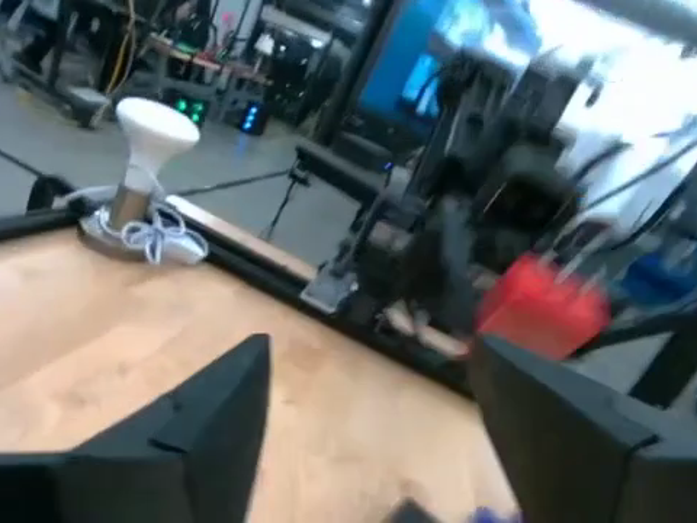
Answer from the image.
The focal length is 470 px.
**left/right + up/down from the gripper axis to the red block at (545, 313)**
0.098 metres right / 0.045 metres down

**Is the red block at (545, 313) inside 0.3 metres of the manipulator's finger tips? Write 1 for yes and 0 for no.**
1

